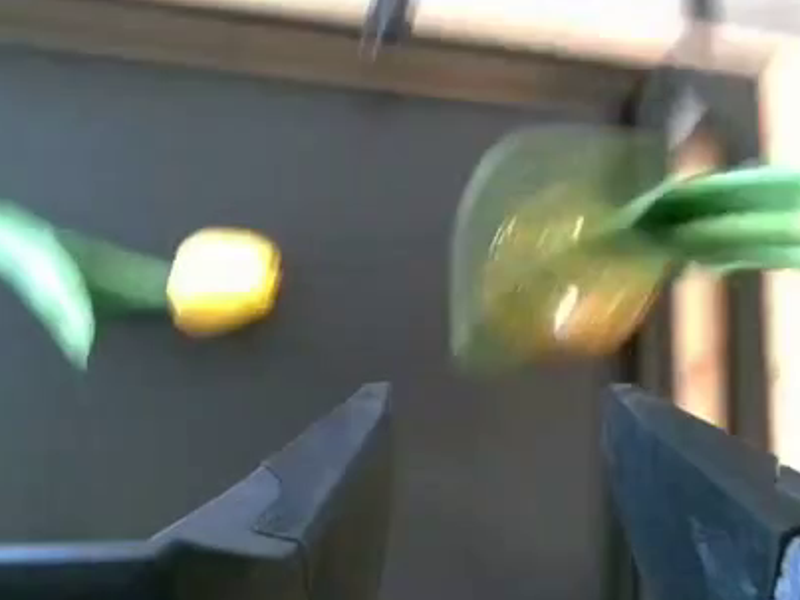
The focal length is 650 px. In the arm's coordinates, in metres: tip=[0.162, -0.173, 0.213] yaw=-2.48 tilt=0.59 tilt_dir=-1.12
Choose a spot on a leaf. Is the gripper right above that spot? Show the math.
Leaf: at (6, 237)
Spot straight below the gripper: (411, 430)
Gap right in the picture ≈ -0.197 m
Gap up in the picture ≈ 0.087 m
Picture right, in the arm's axes = (cos(yaw), sin(yaw)) = (cos(-2.48), sin(-2.48)) = (-0.789, -0.614)
Picture up, in the arm's axes = (-sin(yaw), cos(yaw)) = (0.614, -0.789)
Move = gap right * picture right + gap up * picture up = -0.197 * (-0.789, -0.614) + 0.087 * (0.614, -0.789) = (0.209, 0.052) m
Goal = tip + move = (0.162, -0.173) + (0.209, 0.052) = (0.371, -0.121) m
Length of the move = sqrt(0.209^2 + 0.052^2) = 0.215 m
Lined up (within 0.02 m)? 0.215 >= 0.02, so no
